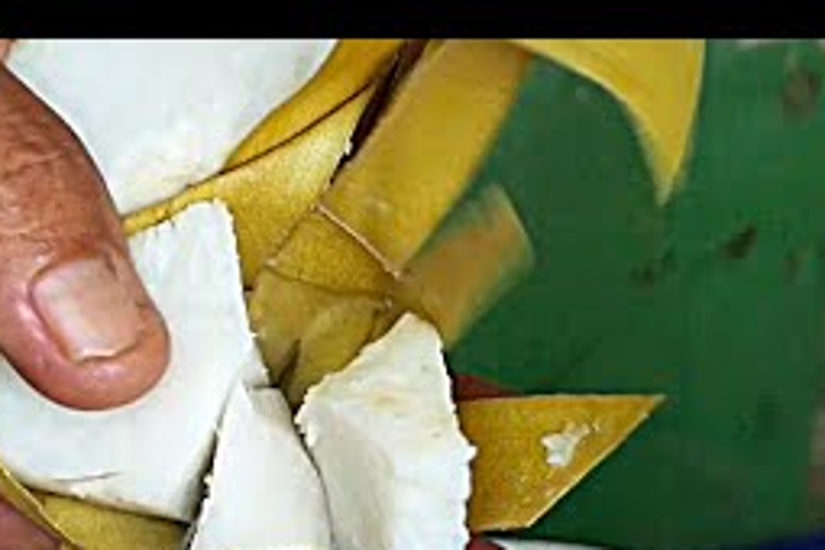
depth reading for the white rice cake chunk located at (163, 101):
66.0 centimeters
